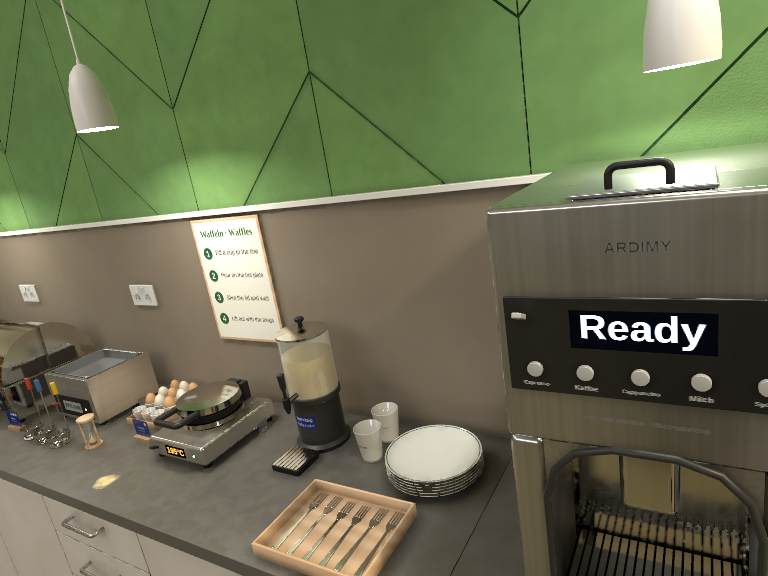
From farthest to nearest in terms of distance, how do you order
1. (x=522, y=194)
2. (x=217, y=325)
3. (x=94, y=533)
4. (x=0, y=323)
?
(x=0, y=323) > (x=217, y=325) > (x=94, y=533) > (x=522, y=194)

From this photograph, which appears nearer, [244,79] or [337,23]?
[337,23]

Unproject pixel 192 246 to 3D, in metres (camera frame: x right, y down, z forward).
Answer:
(-0.681, -0.148, 1.865)

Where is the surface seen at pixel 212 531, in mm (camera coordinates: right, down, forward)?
(-417, 592, 1276)

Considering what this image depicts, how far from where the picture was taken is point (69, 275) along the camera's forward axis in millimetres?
2338

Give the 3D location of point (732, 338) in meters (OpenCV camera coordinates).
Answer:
(0.410, 0.059, 0.617)

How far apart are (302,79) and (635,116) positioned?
84.8 cm

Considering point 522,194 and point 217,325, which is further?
point 217,325

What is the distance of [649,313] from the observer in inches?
25.73

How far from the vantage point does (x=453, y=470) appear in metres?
1.270

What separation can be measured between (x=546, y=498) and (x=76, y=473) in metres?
1.491

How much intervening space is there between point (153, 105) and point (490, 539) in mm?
1641

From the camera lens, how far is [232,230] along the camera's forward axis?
1726 mm

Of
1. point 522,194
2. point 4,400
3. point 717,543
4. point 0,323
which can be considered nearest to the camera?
point 522,194

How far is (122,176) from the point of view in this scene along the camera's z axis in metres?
1.944

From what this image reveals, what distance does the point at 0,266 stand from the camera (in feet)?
8.657

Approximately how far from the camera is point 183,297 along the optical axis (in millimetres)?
1982

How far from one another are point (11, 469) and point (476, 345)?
62.08 inches

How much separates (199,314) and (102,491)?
0.674 metres

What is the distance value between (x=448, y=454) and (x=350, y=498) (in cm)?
26.9

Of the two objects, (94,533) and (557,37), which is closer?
(557,37)

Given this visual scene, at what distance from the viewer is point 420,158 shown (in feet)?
4.368

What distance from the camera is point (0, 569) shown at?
86.04 inches
